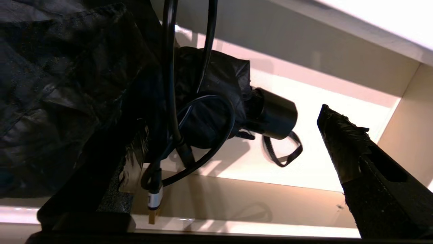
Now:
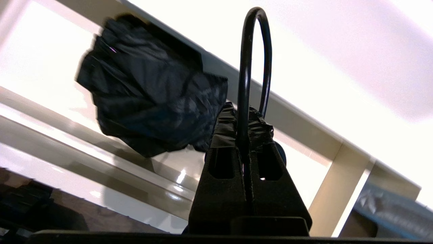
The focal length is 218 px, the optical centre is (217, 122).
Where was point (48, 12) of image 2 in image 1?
out of view
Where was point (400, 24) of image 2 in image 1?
out of view
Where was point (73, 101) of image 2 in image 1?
out of view
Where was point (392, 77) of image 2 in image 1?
out of view
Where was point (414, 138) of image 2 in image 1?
out of view
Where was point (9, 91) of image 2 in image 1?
out of view
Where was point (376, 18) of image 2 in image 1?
out of view
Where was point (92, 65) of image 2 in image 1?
out of view
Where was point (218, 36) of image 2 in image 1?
out of view
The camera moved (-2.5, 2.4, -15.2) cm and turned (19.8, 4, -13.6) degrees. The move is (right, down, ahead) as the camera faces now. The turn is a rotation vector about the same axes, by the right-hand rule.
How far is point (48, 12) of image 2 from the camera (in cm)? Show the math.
In image 1: out of view, so can't triangulate
Estimated depth ≈ 27.1 cm
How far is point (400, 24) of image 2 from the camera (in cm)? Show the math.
In image 1: out of view, so can't triangulate
Estimated depth ≈ 26.3 cm
